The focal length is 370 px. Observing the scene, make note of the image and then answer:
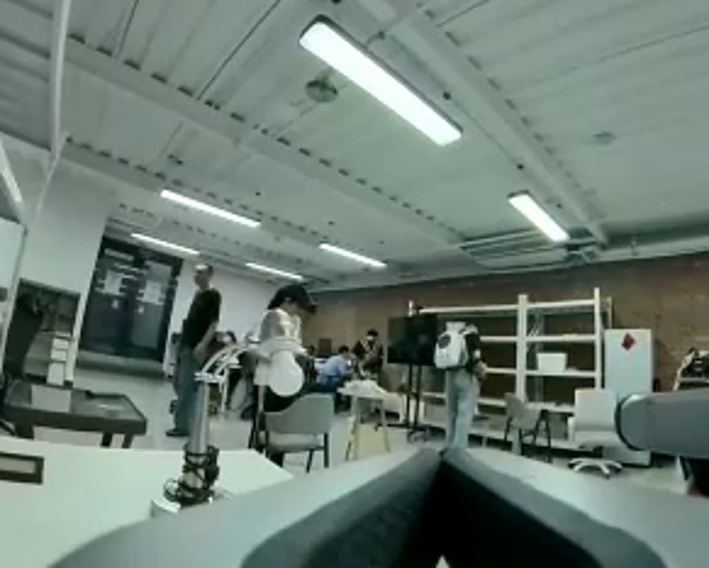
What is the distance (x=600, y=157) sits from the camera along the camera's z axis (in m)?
2.639

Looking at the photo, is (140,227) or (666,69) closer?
(666,69)

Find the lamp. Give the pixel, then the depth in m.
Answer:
(188, 461), 0.600 m

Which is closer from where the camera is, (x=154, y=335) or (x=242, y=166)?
(x=242, y=166)

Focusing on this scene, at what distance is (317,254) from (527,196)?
3.716 m

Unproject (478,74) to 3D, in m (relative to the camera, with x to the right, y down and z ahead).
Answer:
(0.742, -1.332, 2.011)

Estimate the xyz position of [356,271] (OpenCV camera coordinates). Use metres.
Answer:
(0.033, -0.199, 6.086)

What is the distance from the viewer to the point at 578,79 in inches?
74.83

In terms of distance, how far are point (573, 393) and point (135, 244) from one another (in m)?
6.441

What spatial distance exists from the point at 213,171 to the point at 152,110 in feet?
3.801

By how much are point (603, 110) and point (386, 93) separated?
5.367 feet

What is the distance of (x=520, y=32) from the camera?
1691mm

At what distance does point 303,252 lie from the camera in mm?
5929

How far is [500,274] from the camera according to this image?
522.5 cm

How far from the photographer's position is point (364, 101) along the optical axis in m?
2.621

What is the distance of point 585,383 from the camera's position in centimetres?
389.4

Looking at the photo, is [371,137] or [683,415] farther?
[371,137]

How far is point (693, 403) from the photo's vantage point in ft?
0.369
